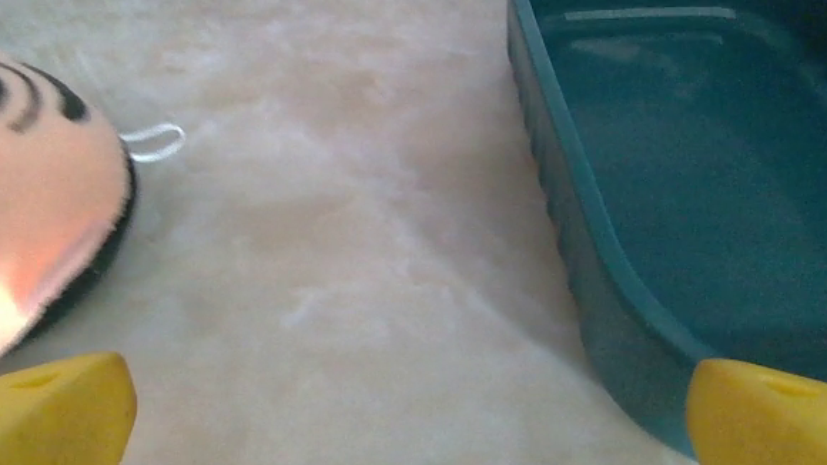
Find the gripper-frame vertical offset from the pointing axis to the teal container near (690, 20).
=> 0.021 m up
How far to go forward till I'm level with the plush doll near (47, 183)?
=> 0.060 m
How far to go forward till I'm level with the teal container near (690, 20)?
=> 0.226 m
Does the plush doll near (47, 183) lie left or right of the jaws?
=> left
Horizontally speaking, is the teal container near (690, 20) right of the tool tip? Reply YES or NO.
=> YES
